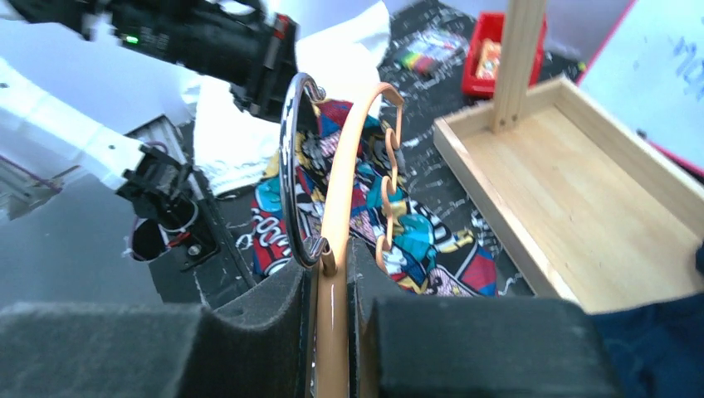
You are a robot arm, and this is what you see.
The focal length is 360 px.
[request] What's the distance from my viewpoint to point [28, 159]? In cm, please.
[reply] 69.1 cm.
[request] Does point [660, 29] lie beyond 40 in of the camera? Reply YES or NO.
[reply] NO
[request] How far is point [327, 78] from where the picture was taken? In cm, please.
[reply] It's about 67.9 cm away.
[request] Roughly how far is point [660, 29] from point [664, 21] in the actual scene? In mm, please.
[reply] Around 10 mm.
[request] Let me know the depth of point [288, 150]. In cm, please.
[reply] It's 11.6 cm away.
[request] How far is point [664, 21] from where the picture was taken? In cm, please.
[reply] Point [664, 21] sits about 50.0 cm away.
